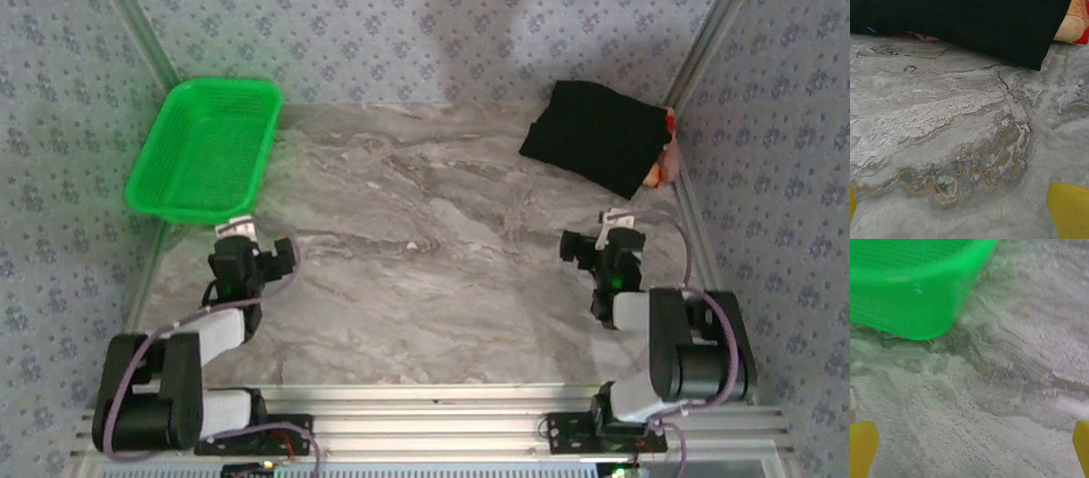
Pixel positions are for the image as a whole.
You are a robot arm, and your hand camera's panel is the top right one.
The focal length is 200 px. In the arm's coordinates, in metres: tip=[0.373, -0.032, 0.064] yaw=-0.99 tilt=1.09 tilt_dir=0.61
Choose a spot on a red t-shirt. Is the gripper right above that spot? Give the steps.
Red t-shirt: at (1087, 20)
Spot straight below the gripper: (954, 214)
Gap right in the picture ≈ 0.145 m
Gap up in the picture ≈ 0.175 m
Picture right, in the arm's axes = (cos(yaw), sin(yaw)) = (cos(-0.99), sin(-0.99)) = (0.549, -0.836)
Picture up, in the arm's axes = (-sin(yaw), cos(yaw)) = (0.836, 0.549)
Move = gap right * picture right + gap up * picture up = 0.145 * (0.549, -0.836) + 0.175 * (0.836, 0.549) = (0.226, -0.025) m
New position = tip + move = (0.373, -0.032) + (0.226, -0.025) = (0.599, -0.057) m
Distance to move = sqrt(0.226^2 + (-0.025)^2) = 0.227 m
Lined up (within 0.02 m)? 0.227 >= 0.02, so no
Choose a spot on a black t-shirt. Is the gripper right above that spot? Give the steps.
Black t-shirt: at (953, 24)
Spot straight below the gripper: (954, 214)
Gap right in the picture ≈ 0.005 m
Gap up in the picture ≈ 0.177 m
Picture right, in the arm's axes = (cos(yaw), sin(yaw)) = (cos(-0.99), sin(-0.99)) = (0.549, -0.836)
Picture up, in the arm's axes = (-sin(yaw), cos(yaw)) = (0.836, 0.549)
Move = gap right * picture right + gap up * picture up = 0.005 * (0.549, -0.836) + 0.177 * (0.836, 0.549) = (0.151, 0.093) m
New position = tip + move = (0.373, -0.032) + (0.151, 0.093) = (0.524, 0.061) m
Distance to move = sqrt(0.151^2 + 0.093^2) = 0.177 m
Lined up (within 0.02 m)? 0.177 >= 0.02, so no
